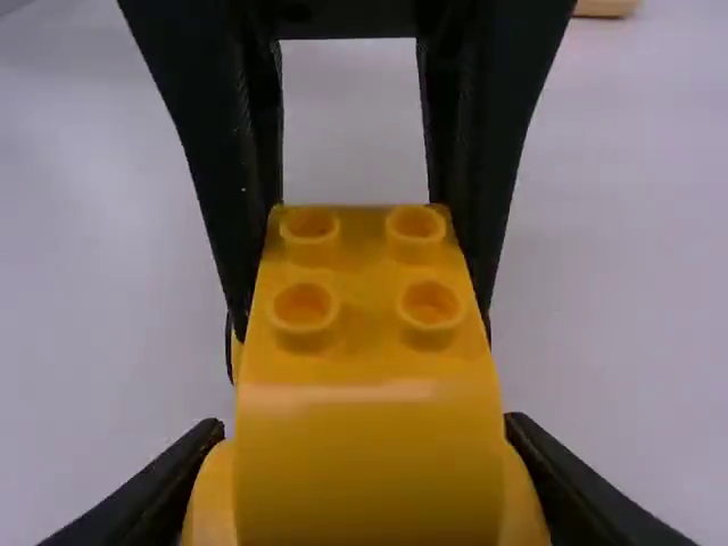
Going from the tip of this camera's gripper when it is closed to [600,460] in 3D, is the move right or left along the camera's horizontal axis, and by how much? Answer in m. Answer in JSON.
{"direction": "right", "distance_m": 0.057}

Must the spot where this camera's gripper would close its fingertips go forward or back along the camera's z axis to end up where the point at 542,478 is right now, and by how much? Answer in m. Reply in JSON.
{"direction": "back", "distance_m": 0.028}

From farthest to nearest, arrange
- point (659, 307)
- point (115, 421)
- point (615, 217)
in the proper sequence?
point (615, 217) > point (659, 307) > point (115, 421)

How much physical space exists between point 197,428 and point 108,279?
0.287 feet

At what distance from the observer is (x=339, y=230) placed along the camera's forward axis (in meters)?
0.078

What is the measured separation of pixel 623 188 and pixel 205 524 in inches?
8.08

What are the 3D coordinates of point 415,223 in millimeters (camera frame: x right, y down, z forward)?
(9, -10, 80)

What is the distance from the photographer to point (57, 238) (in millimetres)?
162

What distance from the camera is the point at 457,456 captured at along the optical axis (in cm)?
5.7

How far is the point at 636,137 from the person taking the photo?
231mm

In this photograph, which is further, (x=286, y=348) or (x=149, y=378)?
(x=149, y=378)

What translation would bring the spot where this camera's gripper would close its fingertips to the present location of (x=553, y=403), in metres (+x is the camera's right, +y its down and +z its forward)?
(0.050, -0.001, 0.025)

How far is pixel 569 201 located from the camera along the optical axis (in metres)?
0.187

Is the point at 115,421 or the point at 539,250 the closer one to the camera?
the point at 115,421

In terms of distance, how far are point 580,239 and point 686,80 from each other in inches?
8.18

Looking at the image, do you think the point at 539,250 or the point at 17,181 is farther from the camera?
the point at 17,181

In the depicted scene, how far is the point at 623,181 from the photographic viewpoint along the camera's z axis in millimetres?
200

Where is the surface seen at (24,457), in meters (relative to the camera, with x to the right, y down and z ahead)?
(-0.082, 0.043, 0.106)

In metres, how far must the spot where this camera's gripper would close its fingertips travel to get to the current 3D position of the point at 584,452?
0.057

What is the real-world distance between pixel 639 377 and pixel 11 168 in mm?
254

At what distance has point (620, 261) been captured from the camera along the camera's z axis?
6.37 inches

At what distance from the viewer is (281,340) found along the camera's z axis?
0.062 meters

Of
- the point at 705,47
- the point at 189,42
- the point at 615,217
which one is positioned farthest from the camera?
the point at 705,47

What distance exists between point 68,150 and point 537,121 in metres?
0.234

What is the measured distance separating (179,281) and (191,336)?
25mm

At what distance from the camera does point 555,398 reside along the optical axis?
12.1 cm

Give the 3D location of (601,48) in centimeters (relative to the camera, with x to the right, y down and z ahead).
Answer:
(17.5, -17.1, 32.8)
